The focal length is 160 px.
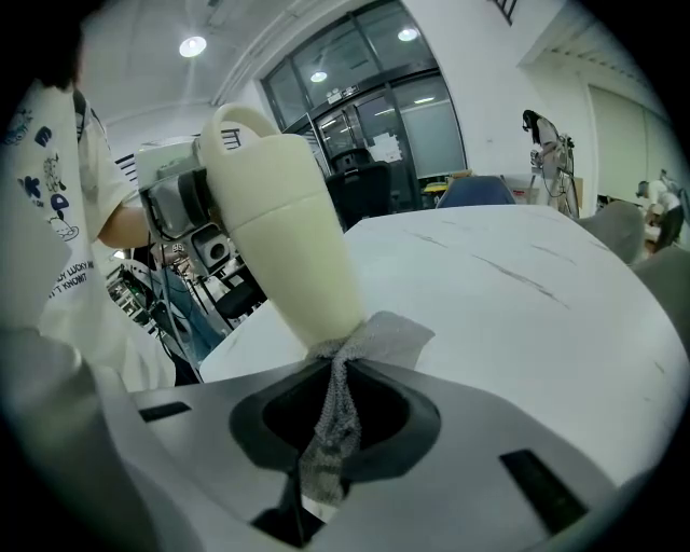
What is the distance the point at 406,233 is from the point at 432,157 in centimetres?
291.2

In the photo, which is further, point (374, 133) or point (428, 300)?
point (374, 133)

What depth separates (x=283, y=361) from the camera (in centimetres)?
18.1

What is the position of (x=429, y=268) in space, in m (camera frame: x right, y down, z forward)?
(0.141, -0.017, 0.241)

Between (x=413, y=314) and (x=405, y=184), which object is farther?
(x=405, y=184)

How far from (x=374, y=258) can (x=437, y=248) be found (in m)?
0.13

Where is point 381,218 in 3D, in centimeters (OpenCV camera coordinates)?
(15.2, -23.6, 59.5)

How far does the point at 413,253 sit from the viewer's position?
29.7 cm

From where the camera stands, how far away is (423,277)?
0.750 ft

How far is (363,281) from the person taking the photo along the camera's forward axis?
0.893 feet

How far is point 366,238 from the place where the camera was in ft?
1.48

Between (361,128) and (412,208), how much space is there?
5.798 ft

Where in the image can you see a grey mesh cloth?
(333,419)

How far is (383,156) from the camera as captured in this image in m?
2.47

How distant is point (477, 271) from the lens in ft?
0.65

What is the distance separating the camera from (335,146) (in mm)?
2702

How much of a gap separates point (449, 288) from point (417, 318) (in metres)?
0.07

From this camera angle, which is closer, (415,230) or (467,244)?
(467,244)
